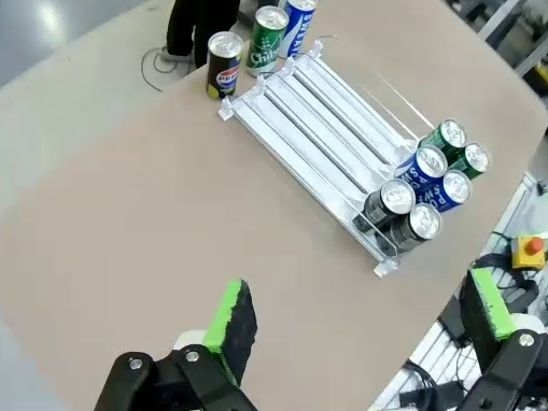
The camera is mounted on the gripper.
What does the green can at pixel [270, 18] measure across? Round it.
Answer:
5 cm
In three-dimensional space, how far apart are the green can at pixel [270, 18] and the rack at pixel [304, 113]? Round it.
Answer:
18 cm
